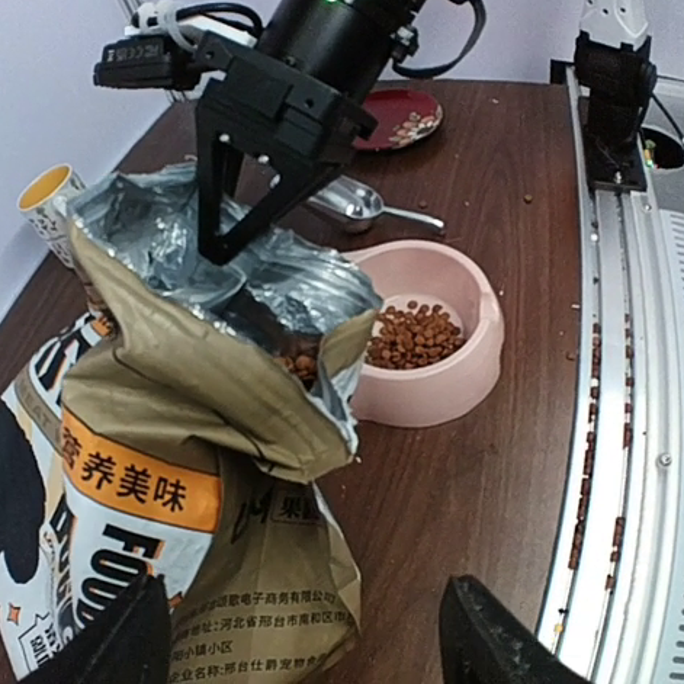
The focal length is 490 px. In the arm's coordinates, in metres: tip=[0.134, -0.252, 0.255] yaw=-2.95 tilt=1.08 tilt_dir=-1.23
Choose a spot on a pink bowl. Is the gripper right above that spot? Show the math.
Pink bowl: pixel (421, 270)
Spot straight below the gripper: (407, 641)
Offset right in the picture: about 0.046 m
Offset up in the picture: about 0.289 m
Picture right, in the arm's axes = (cos(yaw), sin(yaw)) = (cos(-2.95), sin(-2.95)) = (-0.982, -0.190)
Picture up, in the arm's axes = (-sin(yaw), cos(yaw)) = (0.190, -0.982)
Move = offset right * picture right + offset up * picture up = 0.046 * (-0.982, -0.190) + 0.289 * (0.190, -0.982) = (0.010, -0.293) m
New position = tip + move = (0.134, -0.252) + (0.010, -0.293) = (0.144, -0.545) m
Length of the move = sqrt(0.010^2 + (-0.293)^2) = 0.293 m
Lined up (within 0.02 m)? 0.293 >= 0.02, so no
